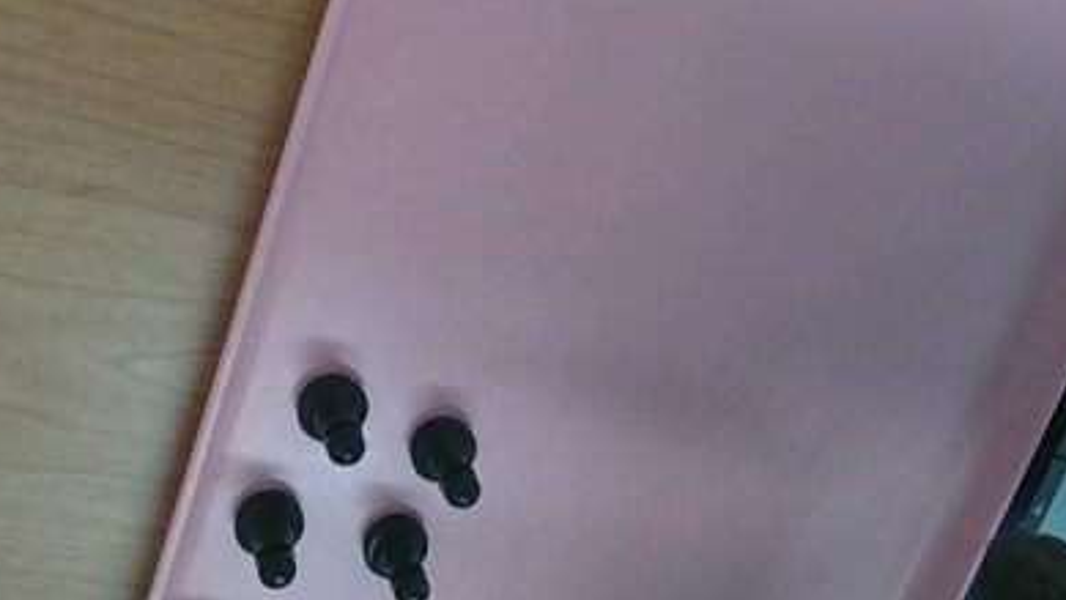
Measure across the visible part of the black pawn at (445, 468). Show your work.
Real size: about 1.8 cm
Opposite edges: (445, 417), (445, 497)
Apparent size = 497 - 417 = 80 px
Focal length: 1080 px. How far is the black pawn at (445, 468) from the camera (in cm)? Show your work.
Depth = focal length * real size / apparent size = 1080 * 1.8 / 80 = 24.3 cm
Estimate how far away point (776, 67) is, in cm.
25.1
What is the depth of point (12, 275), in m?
0.22
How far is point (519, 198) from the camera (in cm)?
24.2
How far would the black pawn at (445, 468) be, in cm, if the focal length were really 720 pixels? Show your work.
Depth = focal length * real size / apparent size = 720 * 1.8 / 80 = 16.2 cm
